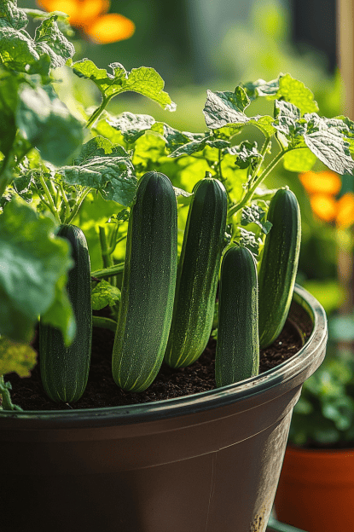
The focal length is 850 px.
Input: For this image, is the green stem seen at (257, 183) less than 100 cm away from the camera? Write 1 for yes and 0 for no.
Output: 1
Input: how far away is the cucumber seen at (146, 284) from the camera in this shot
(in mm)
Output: 667 mm
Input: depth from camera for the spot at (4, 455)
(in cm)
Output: 61.0 cm
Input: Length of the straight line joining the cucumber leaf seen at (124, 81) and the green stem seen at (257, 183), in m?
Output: 0.142 m
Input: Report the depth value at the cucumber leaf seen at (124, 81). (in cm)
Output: 68.6 cm
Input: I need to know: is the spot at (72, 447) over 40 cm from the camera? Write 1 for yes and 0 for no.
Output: 1
